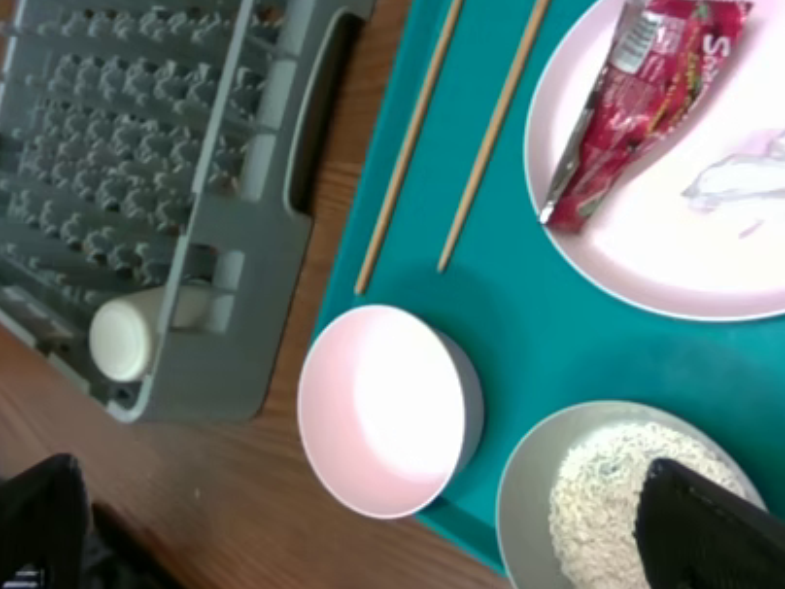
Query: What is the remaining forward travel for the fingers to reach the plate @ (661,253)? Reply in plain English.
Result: About 21.8 cm.
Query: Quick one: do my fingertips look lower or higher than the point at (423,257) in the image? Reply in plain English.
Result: In the image, the fingertips appear lower than the point at (423,257).
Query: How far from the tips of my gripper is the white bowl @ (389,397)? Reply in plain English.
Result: roughly 29.8 cm
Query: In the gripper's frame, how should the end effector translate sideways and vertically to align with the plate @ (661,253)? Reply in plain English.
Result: You'd move 15.0 cm right and 5.7 cm down.
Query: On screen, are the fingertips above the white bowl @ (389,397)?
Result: No.
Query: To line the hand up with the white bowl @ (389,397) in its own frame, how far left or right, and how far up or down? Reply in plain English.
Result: It's 1.7 cm right and 16.7 cm down.
